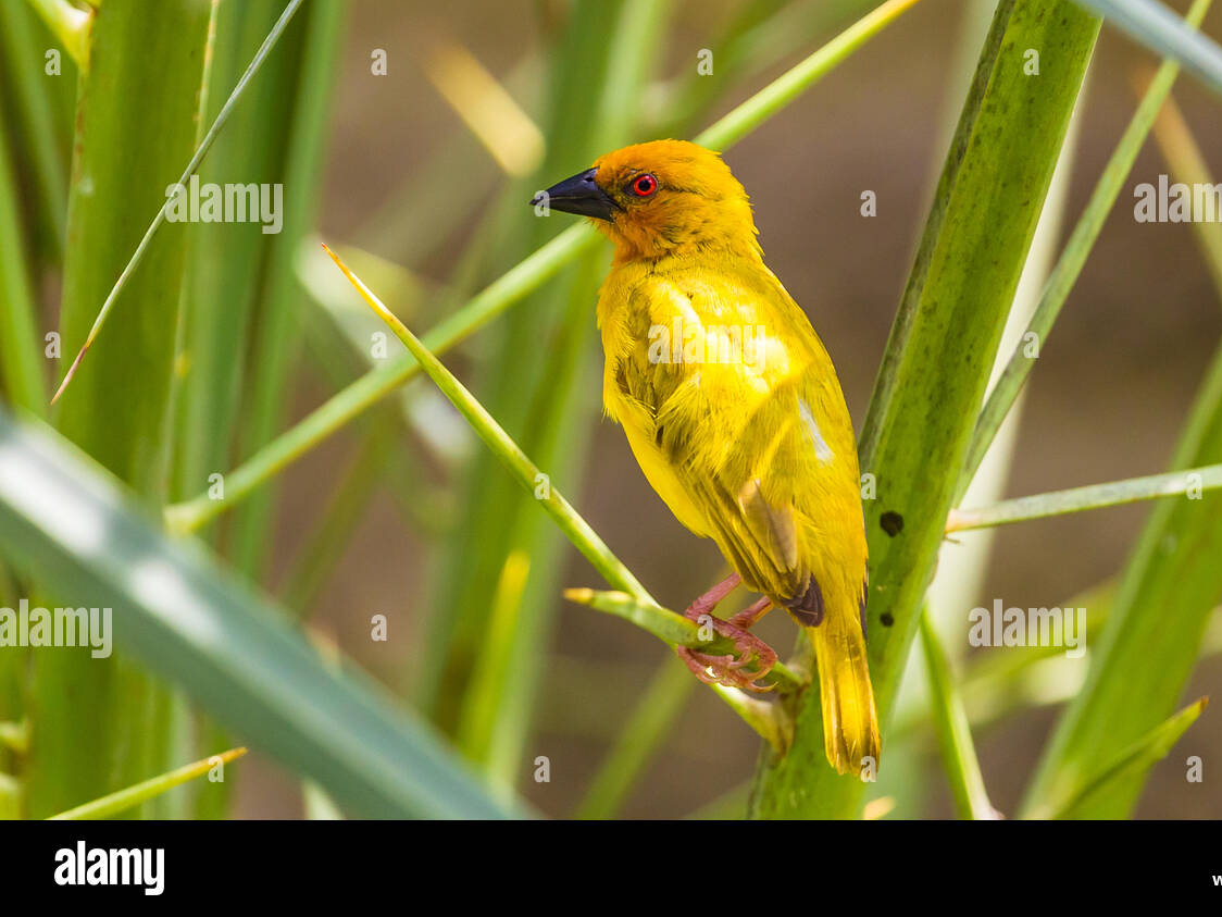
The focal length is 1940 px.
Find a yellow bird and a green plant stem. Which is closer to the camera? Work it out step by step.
Yellow bird: at (735, 417), depth ≈ 40.3 cm
Green plant stem: at (523, 276), depth ≈ 36.0 cm
Compare the depths: 36.0 < 40.3
Answer: green plant stem
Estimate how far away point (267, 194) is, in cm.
45.3
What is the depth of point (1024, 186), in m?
0.334
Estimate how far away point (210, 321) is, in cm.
44.1
